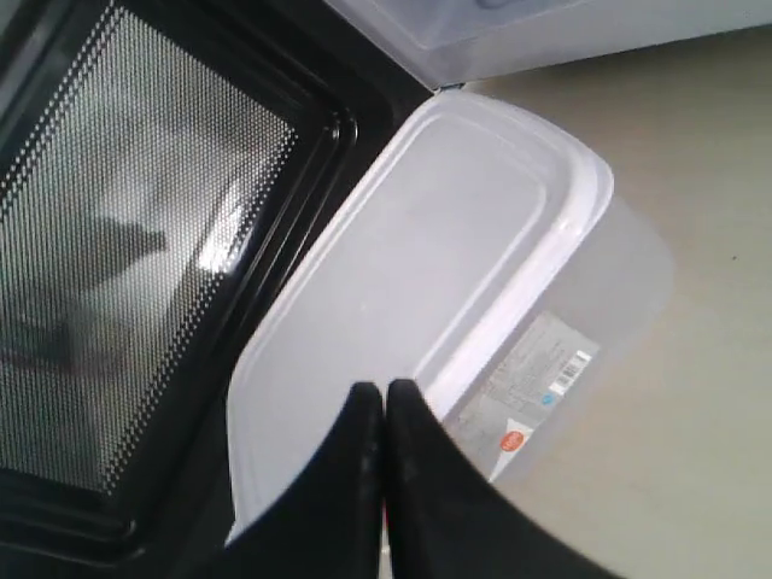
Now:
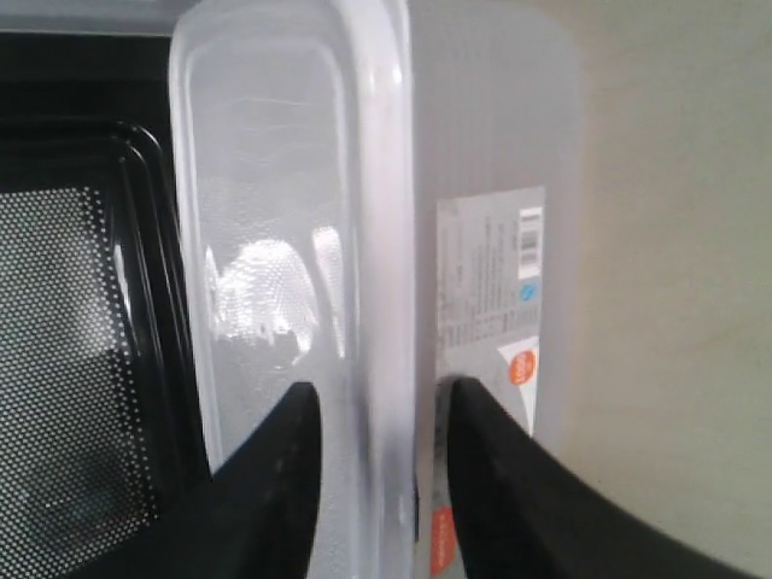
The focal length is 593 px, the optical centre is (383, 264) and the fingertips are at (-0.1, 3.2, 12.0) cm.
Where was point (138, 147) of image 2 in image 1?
[341, 129]
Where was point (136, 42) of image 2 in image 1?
[397, 70]
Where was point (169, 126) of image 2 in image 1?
[387, 141]
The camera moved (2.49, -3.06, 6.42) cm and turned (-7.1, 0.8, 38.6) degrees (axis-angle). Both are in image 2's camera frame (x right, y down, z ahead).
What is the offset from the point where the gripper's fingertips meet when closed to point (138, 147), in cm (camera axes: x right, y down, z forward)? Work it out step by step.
Match in image 1: (341, 129)
Lens distortion: small
With the camera's turn undone = (341, 129) rotated by (7.1, -0.8, -38.6) degrees = (230, 116)
Parallax in x = 230 − 138 = 92 px
Pixels from centre = 230 − 383 = -153 px
Depth = (focal length × move right − pixels from centre × move ahead) / parallax = (593 × 2.49 − (-153) × 6.42) / 92 = (1476.57 − (-982.26)) / 92 = 2458.83 / 92 = 26.7 cm
Right of the camera = (x − centre x) × depth / focal length = (138 − 383) × 26.7 / 593 = -11.0 cm
Down from the camera = (y − centre y) × depth / focal length = (147 − 264) × 26.7 / 593 = -5.3 cm
Offset = (right, down, depth) − fingertips = (-11.0, -5.3, 26.7) − (-0.1, 3.2, 12.0) = (-10.9, -8.5, 14.7) cm
Would closing now pinch that exact spot? no
